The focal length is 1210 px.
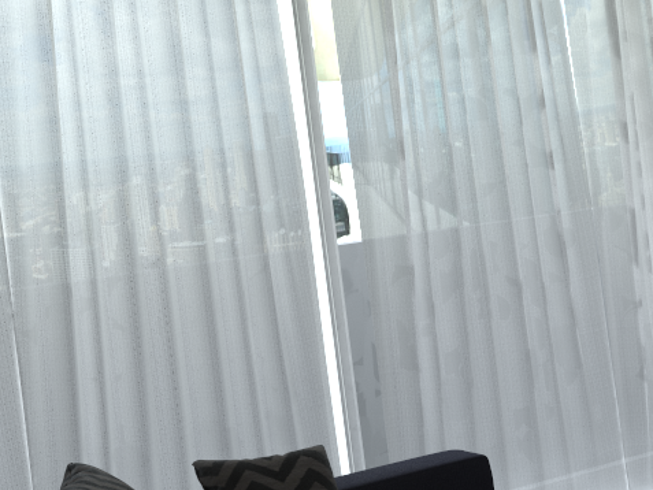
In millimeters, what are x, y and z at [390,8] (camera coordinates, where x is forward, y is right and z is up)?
(4444, 237, 873)

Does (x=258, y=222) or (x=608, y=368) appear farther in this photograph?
(x=608, y=368)

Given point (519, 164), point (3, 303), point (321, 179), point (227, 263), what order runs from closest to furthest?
point (3, 303)
point (227, 263)
point (321, 179)
point (519, 164)

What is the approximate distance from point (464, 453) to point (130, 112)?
1.57 metres

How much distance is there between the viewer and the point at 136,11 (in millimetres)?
4038

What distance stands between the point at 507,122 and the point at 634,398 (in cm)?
126

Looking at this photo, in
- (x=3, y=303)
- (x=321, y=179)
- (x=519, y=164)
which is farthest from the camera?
(x=519, y=164)

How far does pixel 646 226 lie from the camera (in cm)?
510

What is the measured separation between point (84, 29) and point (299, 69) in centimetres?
85

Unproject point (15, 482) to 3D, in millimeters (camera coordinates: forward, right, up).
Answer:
(3788, -972, -741)

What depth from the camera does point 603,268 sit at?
4.97 m

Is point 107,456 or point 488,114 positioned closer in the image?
point 107,456

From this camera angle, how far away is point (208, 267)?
4.11 meters

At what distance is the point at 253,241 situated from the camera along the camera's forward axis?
13.9 feet

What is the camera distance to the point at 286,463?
3494 millimetres

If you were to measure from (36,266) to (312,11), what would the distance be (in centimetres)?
149

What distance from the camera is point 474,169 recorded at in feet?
15.5

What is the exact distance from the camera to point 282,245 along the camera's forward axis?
4290 millimetres

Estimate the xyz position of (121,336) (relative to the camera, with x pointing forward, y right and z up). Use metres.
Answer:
(3.99, -0.68, -0.30)

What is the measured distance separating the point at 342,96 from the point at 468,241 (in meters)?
0.77

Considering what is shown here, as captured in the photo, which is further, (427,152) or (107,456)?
(427,152)

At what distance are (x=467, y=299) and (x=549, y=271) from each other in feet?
1.38

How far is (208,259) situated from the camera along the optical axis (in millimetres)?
4121
